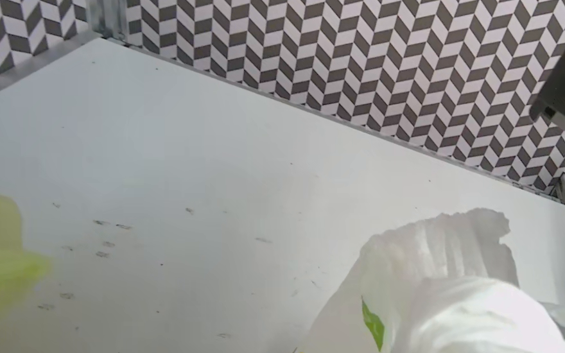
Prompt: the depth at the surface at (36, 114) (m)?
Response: Around 0.568 metres.

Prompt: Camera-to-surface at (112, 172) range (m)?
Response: I'd estimate 0.516 metres.

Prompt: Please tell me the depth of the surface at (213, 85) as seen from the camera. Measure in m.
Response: Close to 0.641 metres.

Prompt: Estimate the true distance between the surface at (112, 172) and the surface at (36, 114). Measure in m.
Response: 0.118 metres

